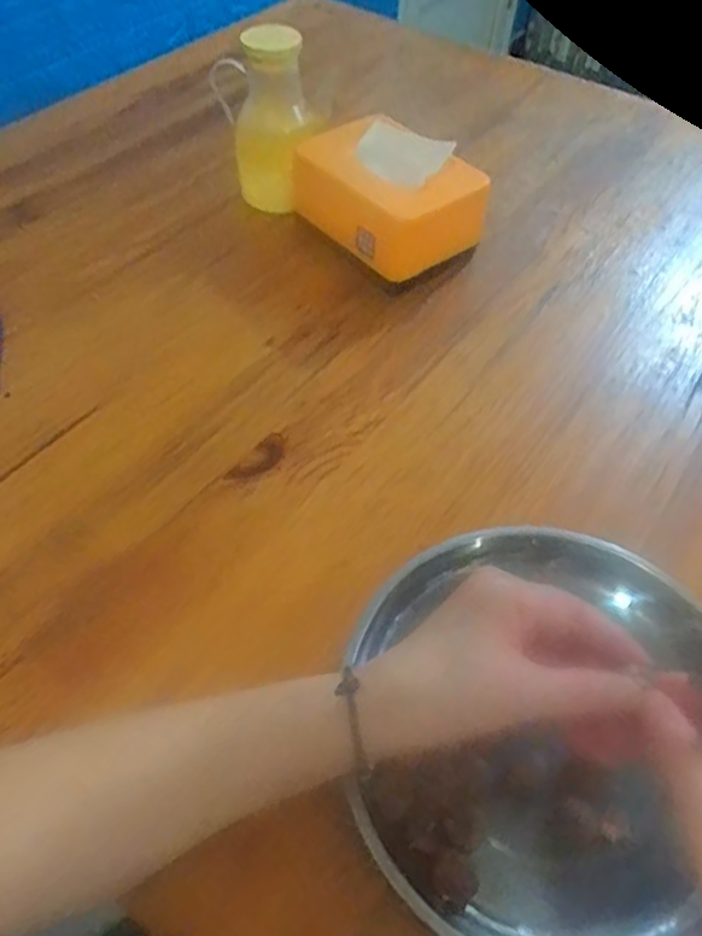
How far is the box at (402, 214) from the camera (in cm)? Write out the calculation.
Edge pixels: (301, 142), (471, 249)
Actual span ~ 18.6 cm
Span in pixels = sqrt((471 - 301)**2 + (249 - 142)**2) = 201 px
Focal length ~ 680 px
Depth = focal length * actual span / span in pixels = 680 * 18.6 / 201 = 62.9 cm
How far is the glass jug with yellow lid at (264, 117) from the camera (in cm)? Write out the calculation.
Edge pixels: (248, 27), (288, 213)
Actual span ~ 18.0 cm
Span in pixels = sqrt((288 - 248)**2 + (213 - 27)**2) = 190 px
Depth = focal length * actual span / span in pixels = 680 * 18.0 / 190 = 64.4 cm
